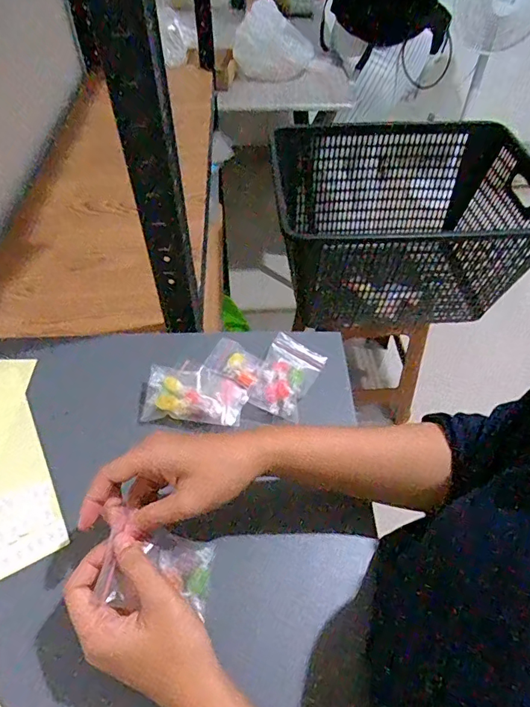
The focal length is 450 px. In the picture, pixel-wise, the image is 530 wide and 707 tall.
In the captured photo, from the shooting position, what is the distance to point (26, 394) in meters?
0.455

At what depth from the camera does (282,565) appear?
1.186ft

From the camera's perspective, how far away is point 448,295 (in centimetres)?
101.6

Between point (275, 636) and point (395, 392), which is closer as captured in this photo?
point (275, 636)

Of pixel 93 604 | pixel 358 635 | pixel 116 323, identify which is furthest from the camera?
pixel 116 323

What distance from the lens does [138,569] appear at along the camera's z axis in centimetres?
28.9

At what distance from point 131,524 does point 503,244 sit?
86.9 centimetres

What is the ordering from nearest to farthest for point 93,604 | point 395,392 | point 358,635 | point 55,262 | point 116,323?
point 93,604, point 358,635, point 116,323, point 55,262, point 395,392

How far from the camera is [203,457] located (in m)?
0.307

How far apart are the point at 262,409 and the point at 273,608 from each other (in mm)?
168

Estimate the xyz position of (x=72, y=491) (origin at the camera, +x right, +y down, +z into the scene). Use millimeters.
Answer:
(-169, 121, 394)

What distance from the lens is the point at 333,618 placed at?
33.7cm

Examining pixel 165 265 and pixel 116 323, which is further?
pixel 116 323

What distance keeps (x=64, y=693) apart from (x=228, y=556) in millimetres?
139

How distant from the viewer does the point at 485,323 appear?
109.0 centimetres

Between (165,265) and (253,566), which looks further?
(165,265)

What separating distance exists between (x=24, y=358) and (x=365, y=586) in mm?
411

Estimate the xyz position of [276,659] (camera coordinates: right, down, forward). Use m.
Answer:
(0.008, 0.217, 0.318)

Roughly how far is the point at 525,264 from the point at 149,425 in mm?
870

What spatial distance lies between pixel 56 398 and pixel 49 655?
226mm

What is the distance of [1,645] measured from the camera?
0.324 m

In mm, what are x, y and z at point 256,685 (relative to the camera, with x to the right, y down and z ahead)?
(-6, 225, 305)

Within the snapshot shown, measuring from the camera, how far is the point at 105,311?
0.595m
